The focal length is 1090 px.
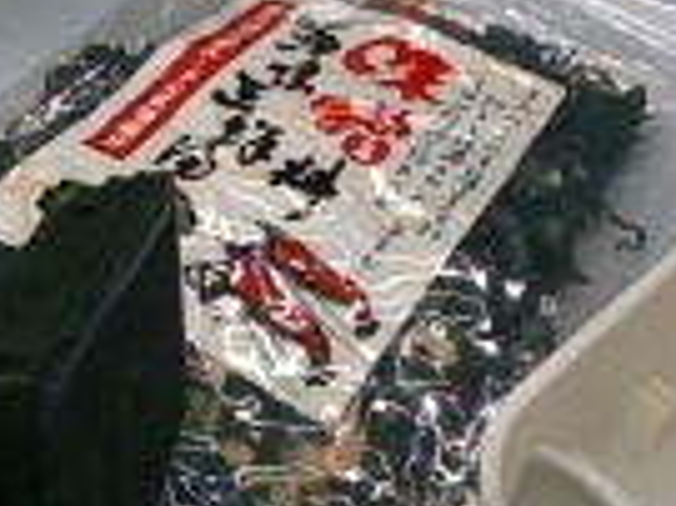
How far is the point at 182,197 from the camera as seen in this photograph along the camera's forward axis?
0.256m

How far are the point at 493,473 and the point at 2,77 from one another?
0.209 m

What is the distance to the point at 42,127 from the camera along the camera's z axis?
0.907ft

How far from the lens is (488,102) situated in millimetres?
282

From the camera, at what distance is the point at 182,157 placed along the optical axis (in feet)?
0.869

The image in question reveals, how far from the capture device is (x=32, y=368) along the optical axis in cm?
7.1

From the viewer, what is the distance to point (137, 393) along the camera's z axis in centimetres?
8.8

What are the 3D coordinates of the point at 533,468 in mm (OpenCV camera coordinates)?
(26, 28, 144)

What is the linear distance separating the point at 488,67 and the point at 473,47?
1.2 centimetres

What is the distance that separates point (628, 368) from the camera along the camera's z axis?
0.702 ft

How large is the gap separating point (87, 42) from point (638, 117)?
0.165m

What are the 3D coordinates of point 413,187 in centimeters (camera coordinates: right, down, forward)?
(1.8, -1.6, 26.0)

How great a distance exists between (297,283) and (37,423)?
0.171m

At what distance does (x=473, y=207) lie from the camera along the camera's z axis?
258 mm

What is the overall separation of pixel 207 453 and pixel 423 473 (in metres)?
0.043

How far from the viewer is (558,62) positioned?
0.299m

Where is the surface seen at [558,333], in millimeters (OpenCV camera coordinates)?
(49, 18, 242)
